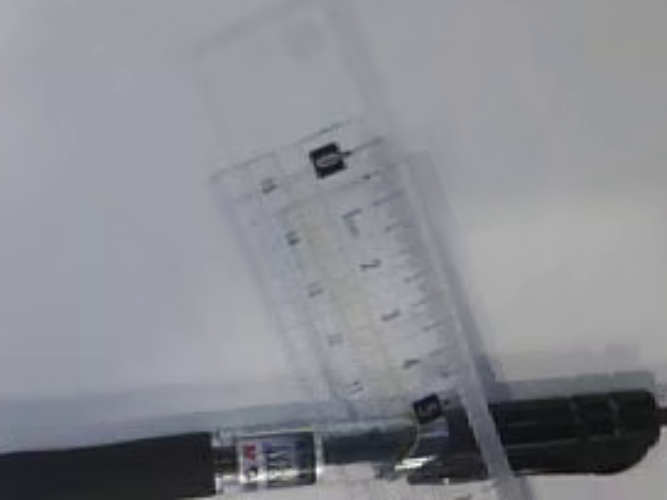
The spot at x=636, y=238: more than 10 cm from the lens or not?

yes

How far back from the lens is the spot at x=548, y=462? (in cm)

22.5 cm

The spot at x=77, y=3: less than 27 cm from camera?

yes

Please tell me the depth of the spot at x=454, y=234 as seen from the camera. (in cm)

22.5 cm

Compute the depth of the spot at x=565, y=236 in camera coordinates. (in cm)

22.8 cm

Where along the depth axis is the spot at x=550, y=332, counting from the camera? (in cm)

23.0 cm

